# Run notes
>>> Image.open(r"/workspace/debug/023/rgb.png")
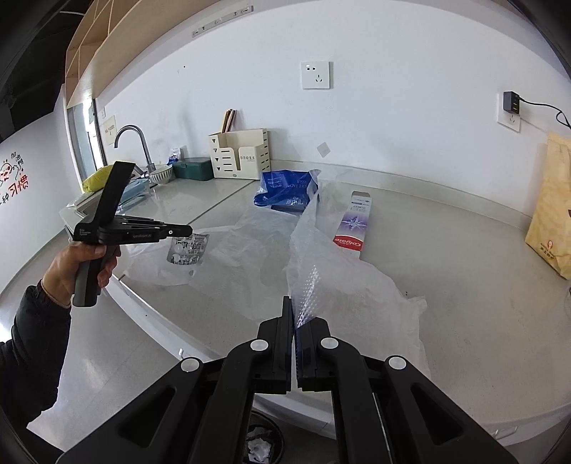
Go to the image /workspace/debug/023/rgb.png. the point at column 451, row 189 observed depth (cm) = 50
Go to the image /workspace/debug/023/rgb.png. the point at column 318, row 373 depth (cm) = 7
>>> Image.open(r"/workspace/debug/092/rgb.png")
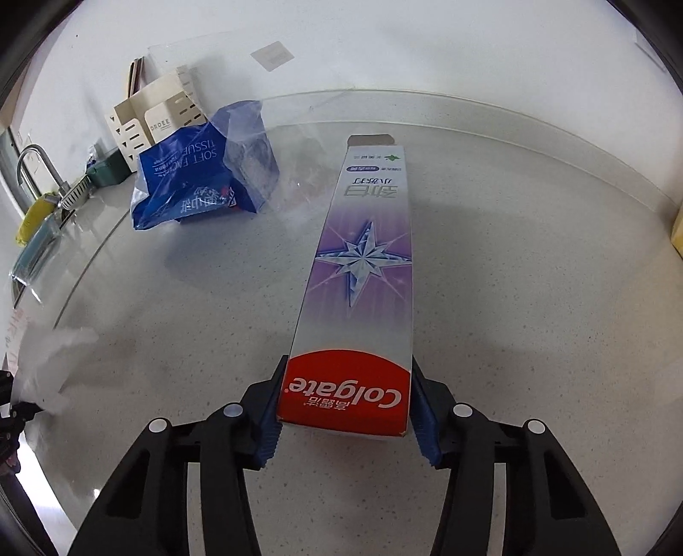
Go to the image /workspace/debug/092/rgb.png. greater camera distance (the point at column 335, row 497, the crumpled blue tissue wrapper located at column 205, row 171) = crumpled blue tissue wrapper located at column 205, row 171
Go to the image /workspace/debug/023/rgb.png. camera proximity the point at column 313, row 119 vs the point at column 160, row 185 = point at column 313, row 119
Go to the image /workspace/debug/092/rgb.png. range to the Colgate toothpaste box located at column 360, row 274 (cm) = 12
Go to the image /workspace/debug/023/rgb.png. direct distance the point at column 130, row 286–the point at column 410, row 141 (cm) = 76
